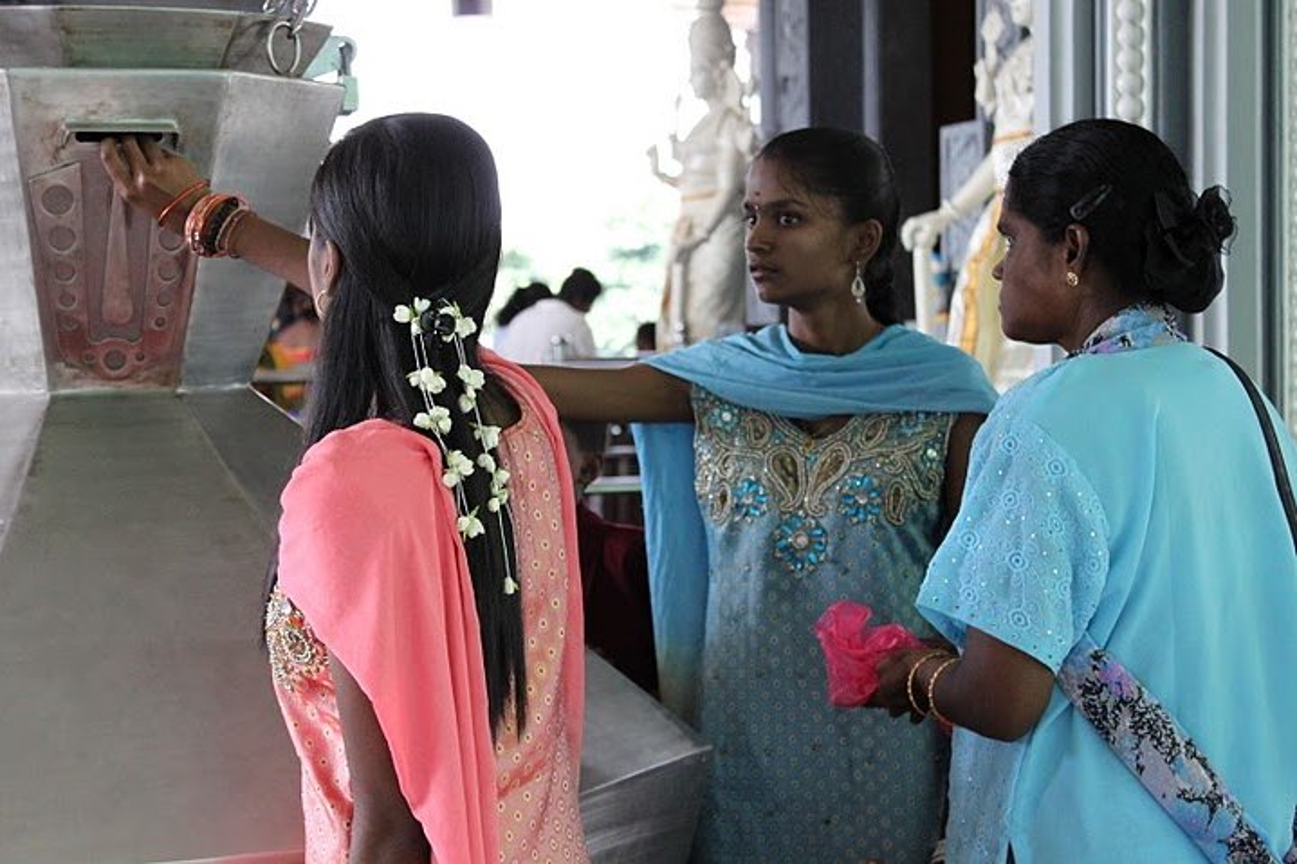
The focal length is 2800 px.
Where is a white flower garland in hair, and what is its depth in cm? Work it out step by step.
Location: (442, 413)
Endpoints: (424, 298), (511, 594)
Size in pixels = √((511 - 424)² + (594 - 298)²) = 309 px
True size ≈ 36.0 cm
Depth = focal length · true size / size in pixels = 2800 · 36.0 / 309 = 326.2 cm
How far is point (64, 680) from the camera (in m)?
3.50
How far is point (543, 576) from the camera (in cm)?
341.7
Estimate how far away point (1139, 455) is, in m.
3.54
